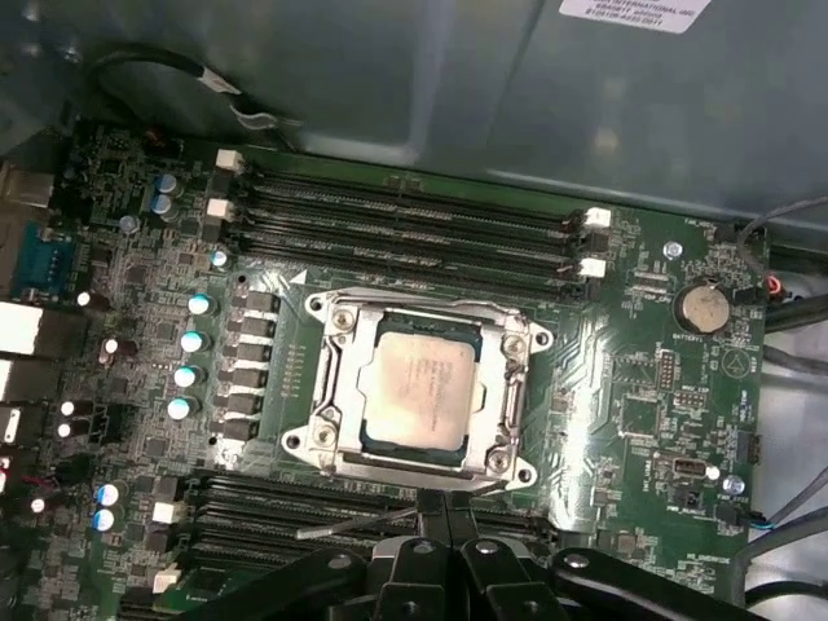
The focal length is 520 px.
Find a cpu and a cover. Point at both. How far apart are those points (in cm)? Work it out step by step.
Cpu: at (421, 390), depth ~ 20.1 cm
Cover: at (507, 395), depth ~ 20.4 cm
Offset in the image plane ~ 3.5 cm
Depth offset = 20.4 - 20.1 = 0.3 cm
Total distance = sqrt(offset in the image plane**2 + depth offset**2) = sqrt(3.5**2 + 0.3**2) = 3.5 cm
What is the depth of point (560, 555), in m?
0.108
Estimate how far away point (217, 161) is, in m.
0.197
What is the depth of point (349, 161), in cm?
22.0
